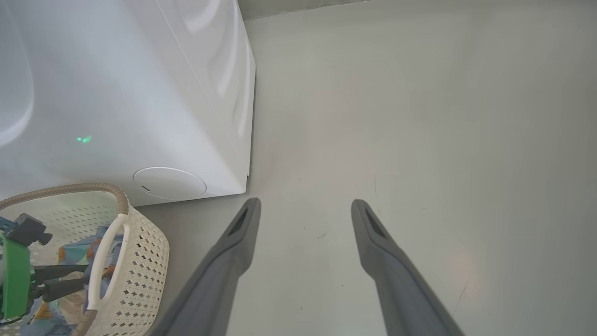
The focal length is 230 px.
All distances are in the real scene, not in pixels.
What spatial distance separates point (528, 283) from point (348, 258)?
23.7 centimetres

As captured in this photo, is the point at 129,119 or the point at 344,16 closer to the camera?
the point at 129,119

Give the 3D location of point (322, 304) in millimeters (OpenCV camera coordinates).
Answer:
(35, 186, 313)

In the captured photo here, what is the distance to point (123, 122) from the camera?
0.822 feet

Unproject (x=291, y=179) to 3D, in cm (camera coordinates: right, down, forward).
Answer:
(-1.0, 2.0, 43.1)

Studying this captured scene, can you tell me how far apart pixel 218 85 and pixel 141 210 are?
0.29m

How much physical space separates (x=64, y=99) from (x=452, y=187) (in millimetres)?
523

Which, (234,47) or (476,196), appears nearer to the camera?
(476,196)

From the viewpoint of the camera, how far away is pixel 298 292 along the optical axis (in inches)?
12.84

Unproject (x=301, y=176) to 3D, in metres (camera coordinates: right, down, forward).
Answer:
(0.008, 0.015, 0.430)

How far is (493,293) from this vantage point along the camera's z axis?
0.29m

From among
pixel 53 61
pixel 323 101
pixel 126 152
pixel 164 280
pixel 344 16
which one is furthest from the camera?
pixel 344 16

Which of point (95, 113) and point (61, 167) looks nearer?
point (95, 113)

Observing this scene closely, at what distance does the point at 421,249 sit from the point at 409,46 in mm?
544

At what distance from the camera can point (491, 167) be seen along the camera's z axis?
38.7 centimetres

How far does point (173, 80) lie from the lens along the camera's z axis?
21.5 centimetres

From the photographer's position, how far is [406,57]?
0.59 m

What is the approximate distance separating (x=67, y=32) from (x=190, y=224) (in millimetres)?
315

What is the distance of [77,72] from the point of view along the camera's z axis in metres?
0.20

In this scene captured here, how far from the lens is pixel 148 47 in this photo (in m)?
0.18

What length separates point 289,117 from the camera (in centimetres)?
52.2

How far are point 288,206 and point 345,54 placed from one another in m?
0.47

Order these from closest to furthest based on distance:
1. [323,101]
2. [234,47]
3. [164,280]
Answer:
1. [164,280]
2. [234,47]
3. [323,101]
